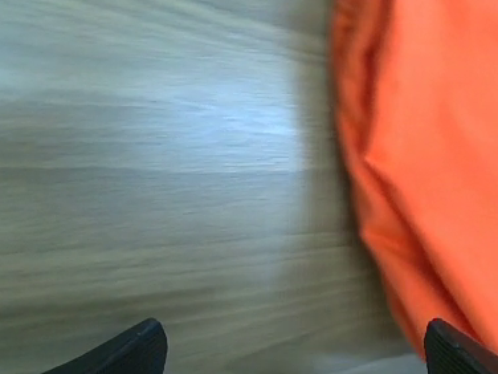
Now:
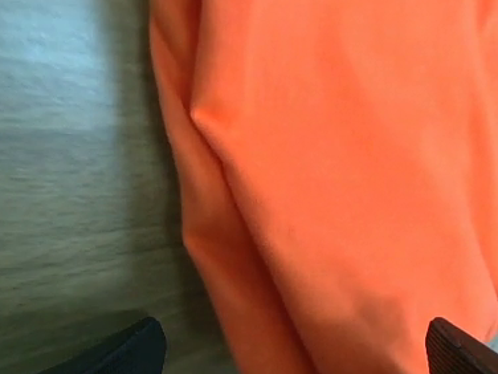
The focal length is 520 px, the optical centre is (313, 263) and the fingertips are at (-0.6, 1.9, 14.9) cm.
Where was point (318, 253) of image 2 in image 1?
[456, 249]
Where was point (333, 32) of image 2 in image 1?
[442, 106]
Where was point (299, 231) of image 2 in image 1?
[442, 234]
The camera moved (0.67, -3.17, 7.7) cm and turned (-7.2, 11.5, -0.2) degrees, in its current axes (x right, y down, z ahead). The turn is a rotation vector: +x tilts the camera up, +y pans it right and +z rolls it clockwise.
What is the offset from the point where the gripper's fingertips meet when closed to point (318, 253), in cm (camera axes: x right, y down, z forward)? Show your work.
Same point in image 1: (456, 249)
Lens distortion: small
Without the rotation = (456, 249) rotated by (7.2, -11.5, 0.2) degrees = (349, 185)
Shift in y = 185 - 253 = -68 px
Pixels from centre = 185 - 263 = -78 px
Depth = (focal length × move down - pixels from centre × move ahead) / shift = (520 × (-3.17) - (-78) × 7.7) / (-68) = (-1648.4 - (-600.6)) / (-68) = -1047.8 / (-68) = 15.4 cm
Right of the camera = (x - centre x) × depth / focal length = (318 - 313) × 15.4 / 520 = 0.1 cm
Down from the camera = (y - centre y) × depth / focal length = (253 - 263) × 15.4 / 520 = -0.3 cm
From the fingertips = (right, down, depth) - fingertips = (0.1, -0.3, 15.4) - (-0.6, 1.9, 14.9) = (0.7, -2.2, 0.5) cm
Would closing now pinch that exact spot? no
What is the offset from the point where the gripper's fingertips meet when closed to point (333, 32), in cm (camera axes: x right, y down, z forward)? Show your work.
Same point in image 1: (442, 106)
Lens distortion: small
Without the rotation = (442, 106) rotated by (7.2, -11.5, 0.2) degrees = (339, 38)
Shift in x = 339 - 333 = 6 px, too small to triangulate
Depth by eye ≈ 14.0 cm
Right of the camera = (x - centre x) × depth / focal length = (333 - 313) × 14.0 / 520 = 0.5 cm
Down from the camera = (y - centre y) × depth / focal length = (32 - 263) × 14.0 / 520 = -6.2 cm
From the fingertips = (right, down, depth) - fingertips = (0.5, -6.2, 14.0) - (-0.6, 1.9, 14.9) = (1.1, -8.1, -0.9) cm
Would closing now pinch that exact spot? no
